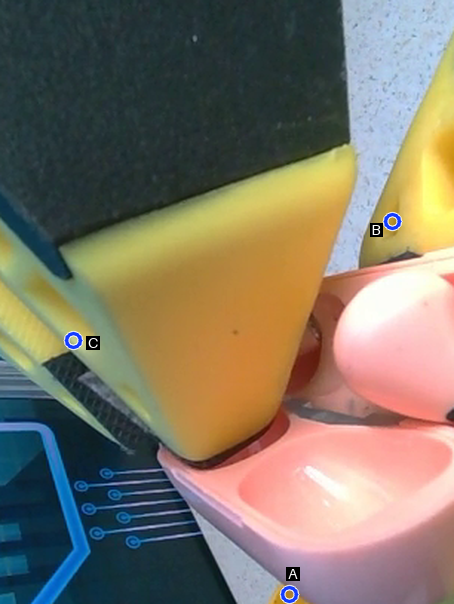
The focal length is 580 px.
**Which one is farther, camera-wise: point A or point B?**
point A

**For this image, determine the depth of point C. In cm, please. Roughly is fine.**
~7 cm

